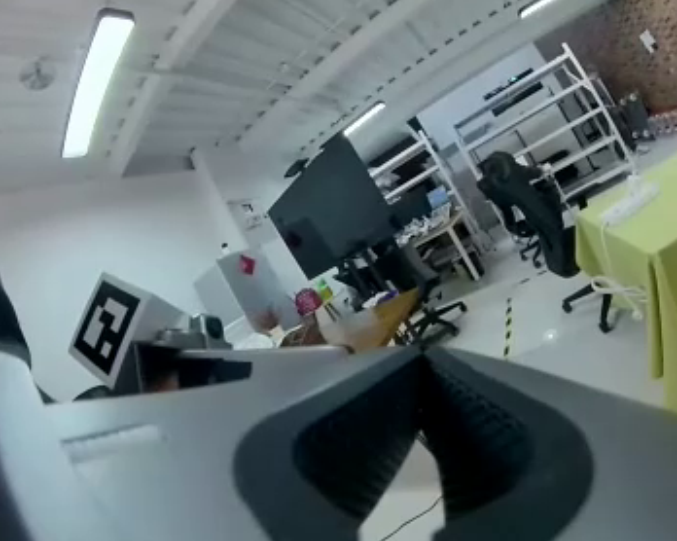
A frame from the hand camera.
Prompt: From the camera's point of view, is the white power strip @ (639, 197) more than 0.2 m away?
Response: yes

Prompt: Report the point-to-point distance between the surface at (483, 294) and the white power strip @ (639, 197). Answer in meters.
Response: They're about 2.26 m apart.

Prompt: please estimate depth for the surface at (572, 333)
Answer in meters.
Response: The camera is 1.37 m from the surface at (572, 333).

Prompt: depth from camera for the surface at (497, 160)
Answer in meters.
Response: Maybe 1.32 m.

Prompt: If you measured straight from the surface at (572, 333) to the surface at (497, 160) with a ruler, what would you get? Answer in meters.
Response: roughly 1.12 m

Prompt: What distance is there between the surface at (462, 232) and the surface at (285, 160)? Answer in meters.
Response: Just about 2.96 m.

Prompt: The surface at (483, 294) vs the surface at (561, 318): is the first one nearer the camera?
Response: no

